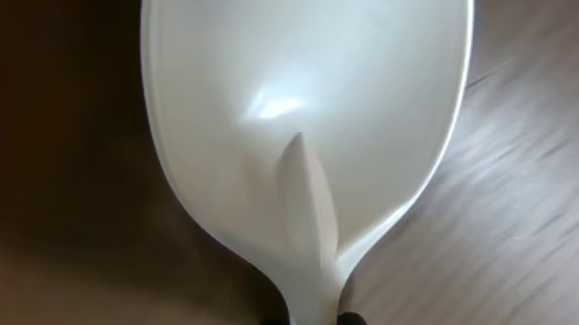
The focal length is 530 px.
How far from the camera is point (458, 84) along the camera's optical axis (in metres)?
0.073

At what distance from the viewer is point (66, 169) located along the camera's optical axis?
3.22 inches

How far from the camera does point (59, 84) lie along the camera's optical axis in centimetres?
7.5

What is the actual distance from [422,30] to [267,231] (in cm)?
3.7

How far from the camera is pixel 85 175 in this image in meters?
0.083

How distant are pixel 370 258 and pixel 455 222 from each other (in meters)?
0.016

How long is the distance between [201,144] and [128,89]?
1.3cm

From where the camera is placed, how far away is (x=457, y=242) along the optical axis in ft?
0.315

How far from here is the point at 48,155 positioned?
80 millimetres

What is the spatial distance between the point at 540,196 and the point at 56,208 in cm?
8.1

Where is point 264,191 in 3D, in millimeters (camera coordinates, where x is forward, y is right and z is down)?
(78, -4, 4)

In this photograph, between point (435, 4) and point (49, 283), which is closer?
point (435, 4)

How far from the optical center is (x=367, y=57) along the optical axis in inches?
2.76

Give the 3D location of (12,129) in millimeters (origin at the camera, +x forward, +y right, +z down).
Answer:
(78, -40, -5)

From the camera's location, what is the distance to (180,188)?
0.078 meters

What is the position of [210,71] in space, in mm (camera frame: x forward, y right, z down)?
(69, -10, -12)

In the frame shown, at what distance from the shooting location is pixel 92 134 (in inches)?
3.11

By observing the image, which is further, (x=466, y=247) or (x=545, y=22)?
(x=466, y=247)

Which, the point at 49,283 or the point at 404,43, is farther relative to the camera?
the point at 49,283
